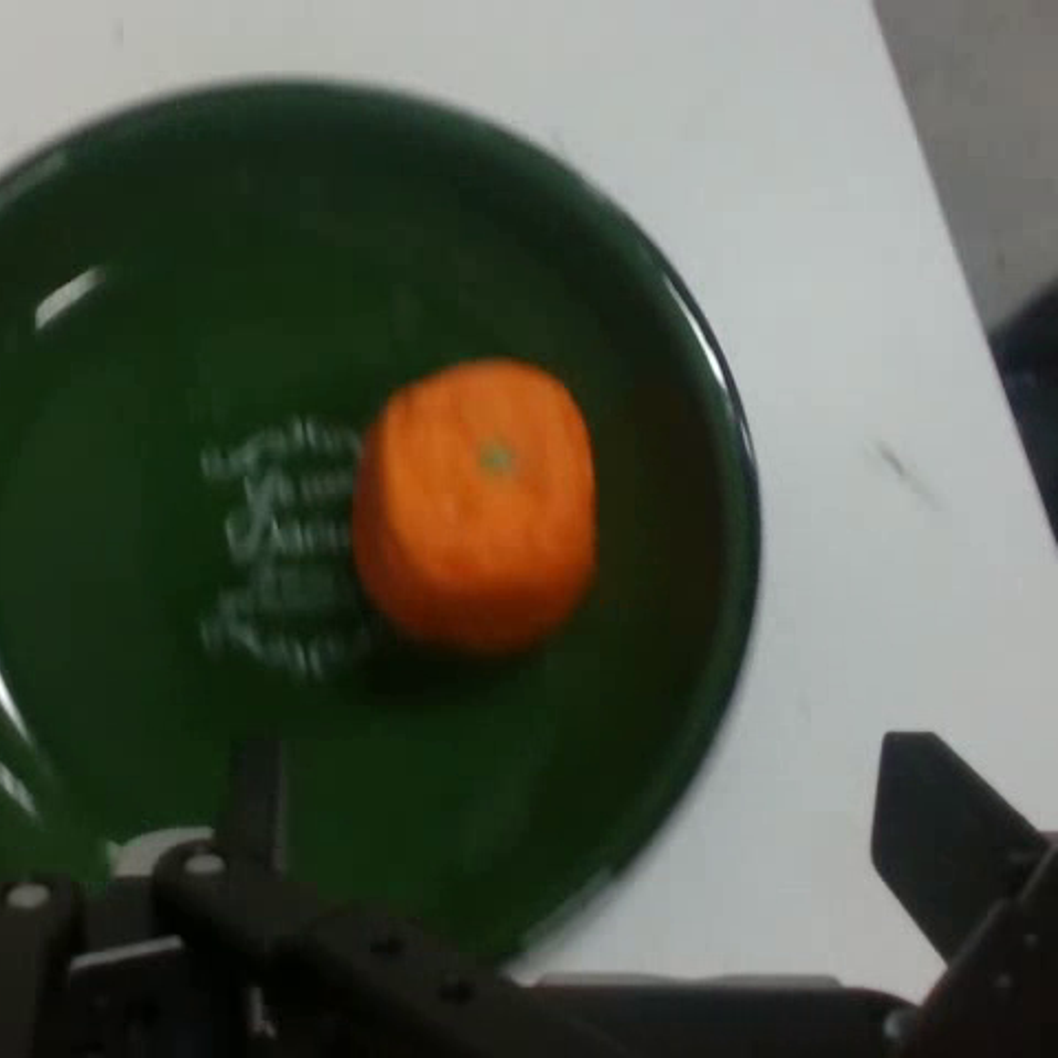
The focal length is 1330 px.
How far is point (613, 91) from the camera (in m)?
0.370
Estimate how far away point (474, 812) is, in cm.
32.1
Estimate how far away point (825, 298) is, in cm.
35.7
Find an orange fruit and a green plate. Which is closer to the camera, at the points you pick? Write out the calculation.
Orange fruit: pixel (477, 490), depth ≈ 30.3 cm
Green plate: pixel (80, 583), depth ≈ 33.6 cm
Compare the depths: 30.3 < 33.6
Closer: orange fruit
